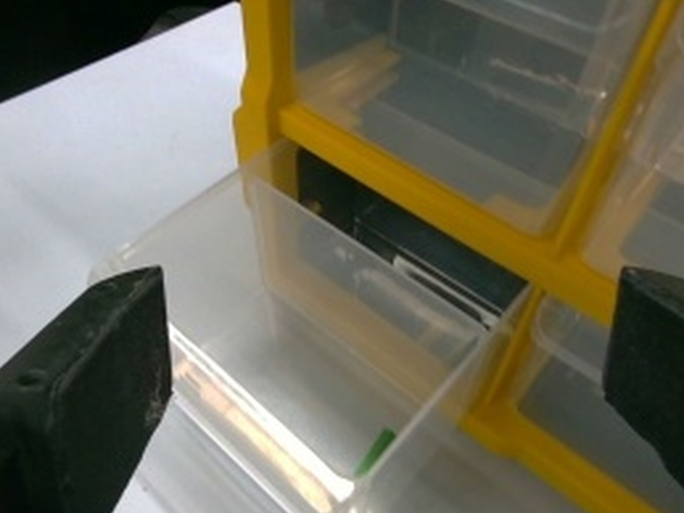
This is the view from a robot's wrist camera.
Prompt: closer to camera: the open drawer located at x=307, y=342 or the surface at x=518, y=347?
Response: surface at x=518, y=347

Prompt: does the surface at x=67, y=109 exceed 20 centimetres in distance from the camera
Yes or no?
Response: Yes

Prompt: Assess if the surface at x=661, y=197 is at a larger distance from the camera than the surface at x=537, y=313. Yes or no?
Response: No

